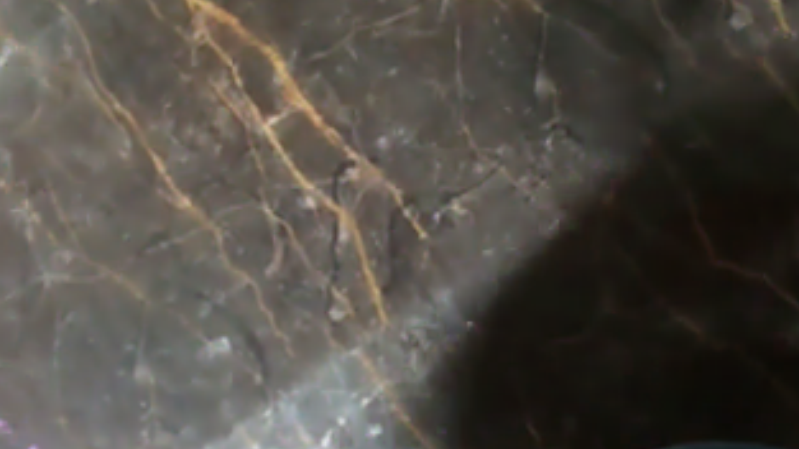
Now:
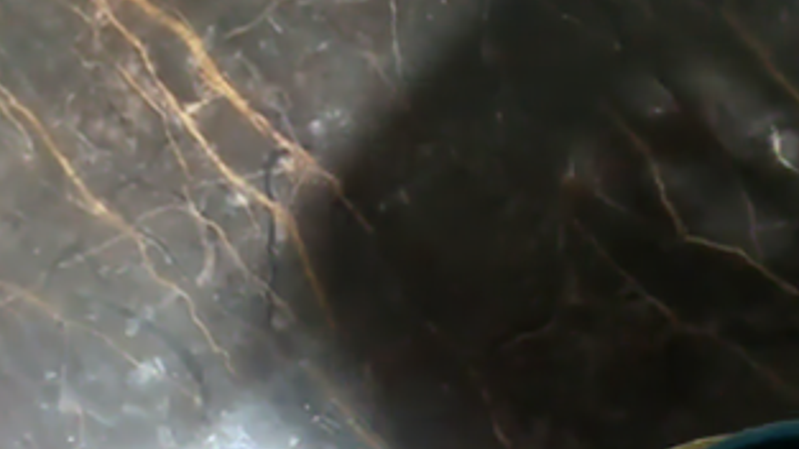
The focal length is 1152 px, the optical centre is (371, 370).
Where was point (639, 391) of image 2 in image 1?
[662, 399]
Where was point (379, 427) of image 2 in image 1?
[419, 414]
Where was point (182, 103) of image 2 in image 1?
[264, 115]
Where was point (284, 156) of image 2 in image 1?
[351, 167]
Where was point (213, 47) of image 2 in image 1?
[295, 68]
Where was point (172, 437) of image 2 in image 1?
[232, 409]
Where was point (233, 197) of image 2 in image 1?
[303, 200]
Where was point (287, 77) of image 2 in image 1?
[359, 98]
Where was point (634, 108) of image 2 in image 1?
[673, 141]
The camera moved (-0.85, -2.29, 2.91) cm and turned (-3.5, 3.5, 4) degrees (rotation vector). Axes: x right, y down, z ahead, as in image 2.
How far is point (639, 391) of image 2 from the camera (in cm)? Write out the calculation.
In image 1: (662, 399)
Lens distortion: small
Corrected for the turn = (662, 399) rotated by (3.5, -3.5, -4) degrees = (587, 311)
Parallax in y = 311 - 391 = -80 px
Pixels from centre = 311 - 370 = -59 px
Depth = (focal length * move down - pixels from centre * move ahead) / parallax = (1152 * (-2.29) - (-59) * 2.91) / (-80) = (-2638.08 - (-171.69)) / (-80) = -2466.39 / (-80) = 30.8 cm
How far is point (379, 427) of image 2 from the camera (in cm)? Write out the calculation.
In image 1: (419, 414)
Lens distortion: small
Corrected for the turn = (419, 414) rotated by (3.5, -3.5, -4) degrees = (349, 343)
Parallax in y = 343 - 427 = -84 px
Pixels from centre = 343 - 370 = -27 px
Depth = (focal length * move down - pixels from centre * move ahead) / parallax = (1152 * (-2.29) - (-27) * 2.91) / (-84) = (-2638.08 - (-78.57)) / (-84) = -2559.51 / (-84) = 30.5 cm
